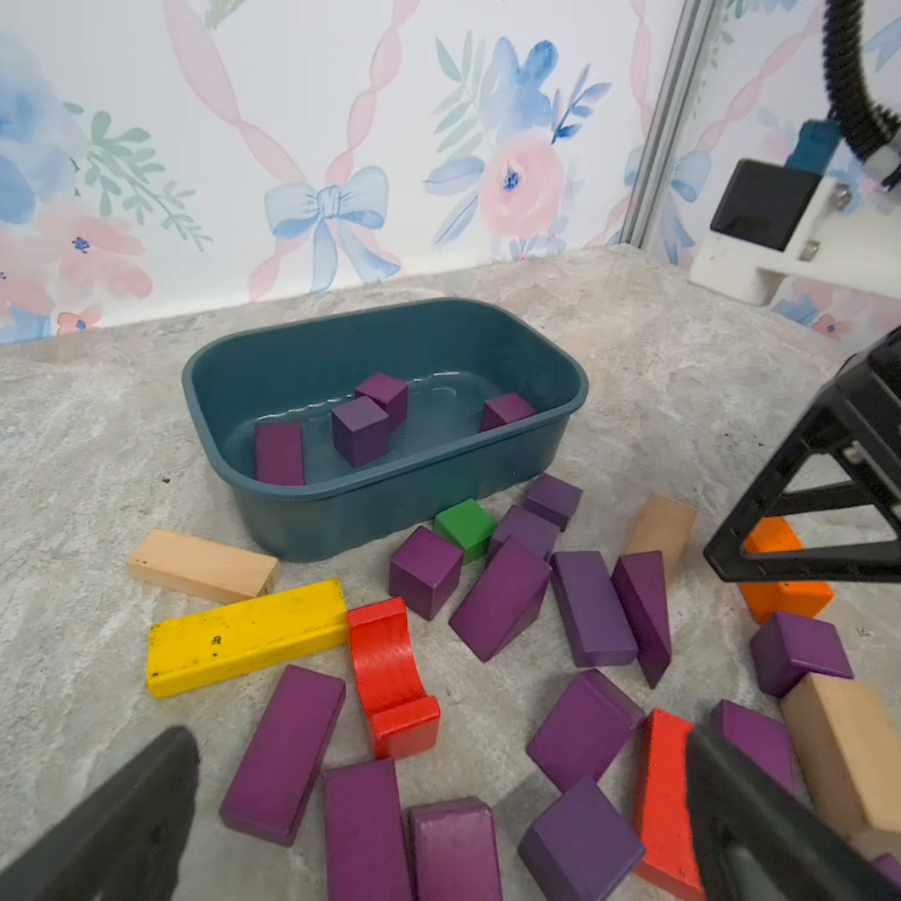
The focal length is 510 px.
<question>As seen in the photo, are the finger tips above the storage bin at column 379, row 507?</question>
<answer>No</answer>
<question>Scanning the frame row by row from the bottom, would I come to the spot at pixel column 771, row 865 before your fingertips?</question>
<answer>Yes</answer>
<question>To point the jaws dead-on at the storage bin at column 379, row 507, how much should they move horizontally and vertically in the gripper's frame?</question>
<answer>Left: 3.5cm, then down: 5.9cm</answer>
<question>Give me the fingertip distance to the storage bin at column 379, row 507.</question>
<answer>Around 18.5cm</answer>
